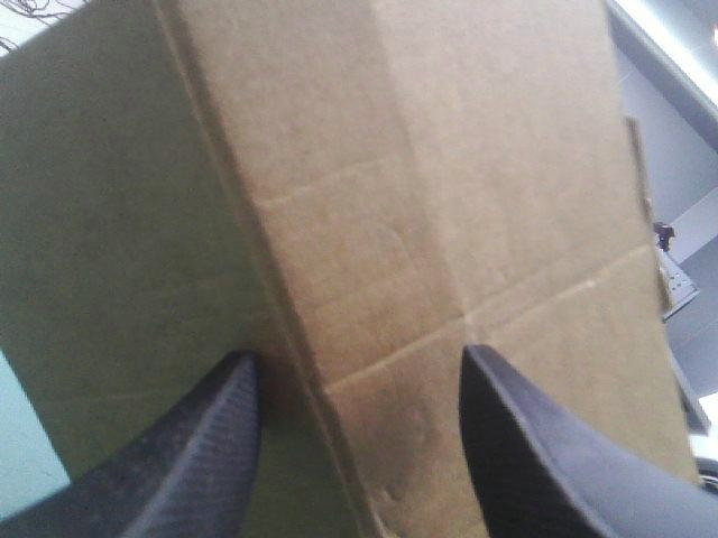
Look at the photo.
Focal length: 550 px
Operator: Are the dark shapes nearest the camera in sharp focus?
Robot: No, they are blurry and out of focus.
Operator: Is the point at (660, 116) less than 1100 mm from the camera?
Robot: No.
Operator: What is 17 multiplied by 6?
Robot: 17 multiplied by 6 is 102.
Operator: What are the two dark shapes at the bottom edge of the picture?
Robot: They are the blurry dark tips of the gripper's fingers.
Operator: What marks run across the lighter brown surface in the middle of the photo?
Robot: Straight fold or crease lines
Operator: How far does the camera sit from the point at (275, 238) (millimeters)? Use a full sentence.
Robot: The photo places the point at (275, 238) at a depth of 108 mm.
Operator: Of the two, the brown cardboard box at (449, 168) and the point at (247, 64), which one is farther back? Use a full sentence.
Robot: Out of the brown cardboard box at (449, 168) and the point at (247, 64), the one further from the camera is the brown cardboard box at (449, 168).
